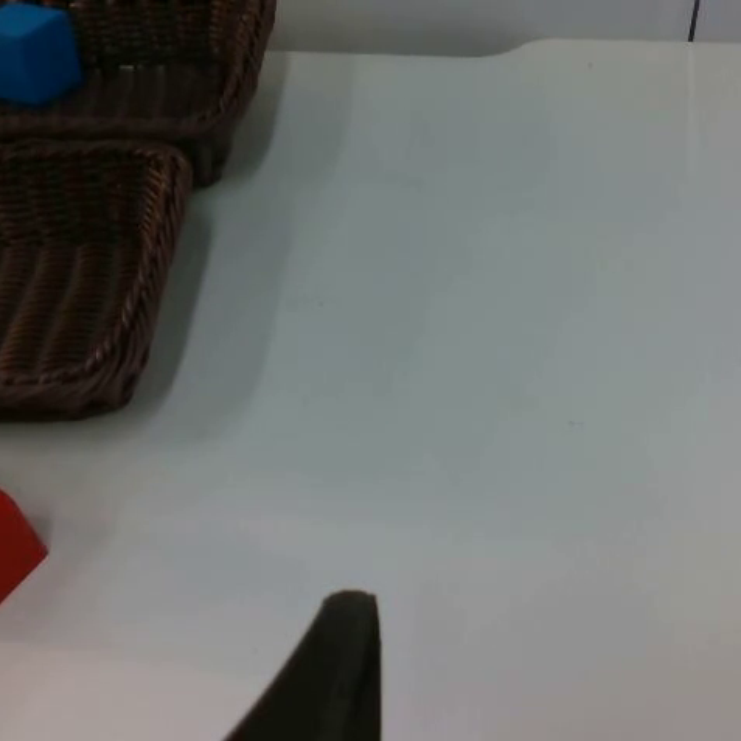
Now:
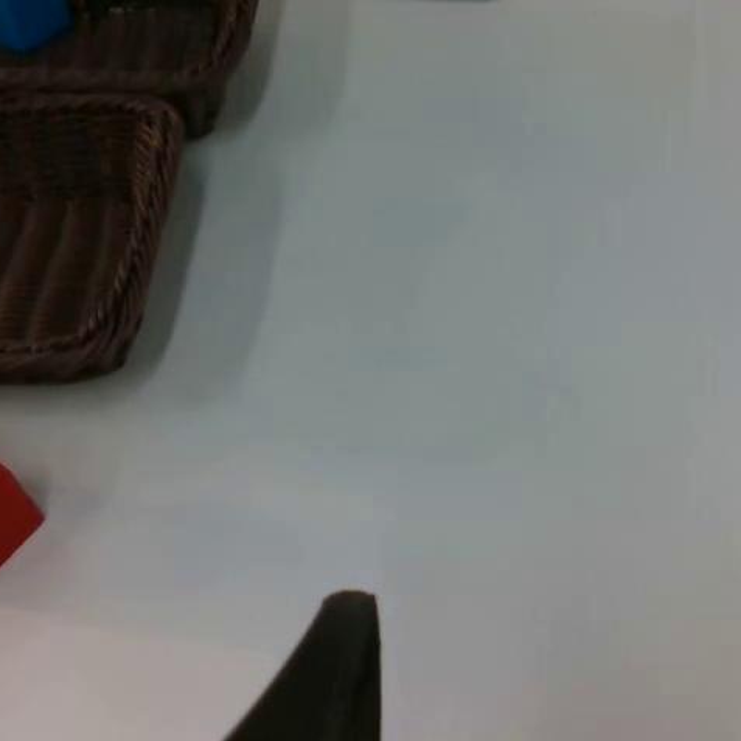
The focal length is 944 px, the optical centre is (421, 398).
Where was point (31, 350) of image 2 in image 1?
[39, 381]
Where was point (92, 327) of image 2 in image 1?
[99, 357]
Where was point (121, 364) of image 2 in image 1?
[127, 400]
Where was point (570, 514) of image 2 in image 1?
[577, 543]
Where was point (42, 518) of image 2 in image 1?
[46, 551]
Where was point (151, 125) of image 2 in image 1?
[159, 169]
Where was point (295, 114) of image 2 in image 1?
[301, 162]
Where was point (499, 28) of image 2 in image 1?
[498, 81]
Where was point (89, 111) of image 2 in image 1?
[100, 156]
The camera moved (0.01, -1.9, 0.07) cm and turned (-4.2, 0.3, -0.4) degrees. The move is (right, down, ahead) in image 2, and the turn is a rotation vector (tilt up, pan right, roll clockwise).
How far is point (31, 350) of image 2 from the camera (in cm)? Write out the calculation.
Same point in image 1: (39, 381)
Lens distortion: small
Corrected for the turn = (39, 381) rotated by (4.2, -0.3, 0.4) degrees = (32, 309)
Disparity in y = 309 − 350 = -41 px
Pixels from centre = 309 − 398 = -89 px
Depth = (focal length × move down − pixels from centre × move ahead) / disparity = (944 × (-1.9) − (-89) × 0.07) / (-41) = (-1793.6 − (-6.23)) / (-41) = -1787.37 / (-41) = 43.6 cm
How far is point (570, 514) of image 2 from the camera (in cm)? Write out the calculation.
Same point in image 1: (577, 543)
Lens distortion: small
Corrected for the turn = (577, 543) rotated by (4.2, -0.3, 0.4) degrees = (570, 474)
Disparity in y = 474 − 514 = -40 px
Pixels from centre = 474 − 398 = 76 px
Depth = (focal length × move down − pixels from centre × move ahead) / disparity = (944 × (-1.9) − 76 × 0.07) / (-40) = (-1793.6 − 5.32) / (-40) = -1798.92 / (-40) = 45.0 cm
